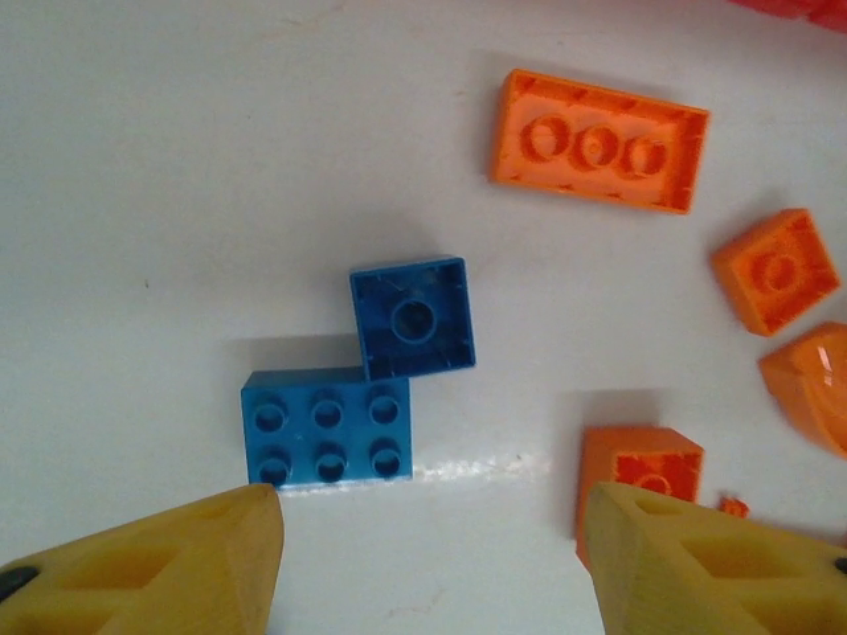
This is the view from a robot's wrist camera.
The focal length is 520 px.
(1) Looking from the camera, should the label 'the orange brick at (774, 271) is on the right of the small blue brick at (322, 426)' be rejected?
Solution: no
(2) With the camera turned upside down around its lens axis, which side of the orange brick at (774, 271) would the small blue brick at (322, 426) be on, right or left?
Solution: right
(3) Sorting by position in the frame with the highest in the image listed first, which of the small blue brick at (322, 426) or the orange brick at (774, 271) comes first?
Solution: the orange brick
